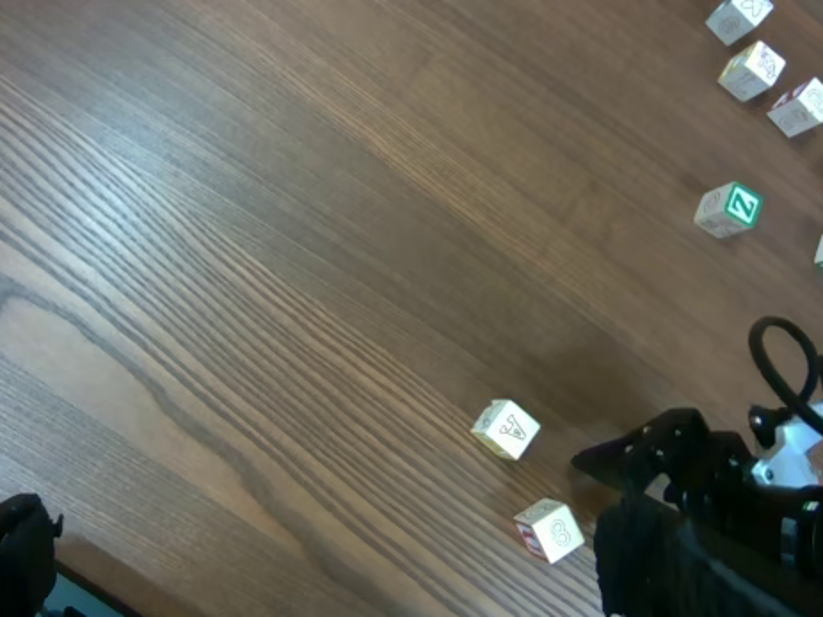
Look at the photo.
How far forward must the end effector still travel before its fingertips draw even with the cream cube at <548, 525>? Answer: about 22.1 cm
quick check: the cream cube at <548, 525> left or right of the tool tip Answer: right
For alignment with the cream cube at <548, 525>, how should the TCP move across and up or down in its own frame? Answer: 14.7 cm right / 22.6 cm down
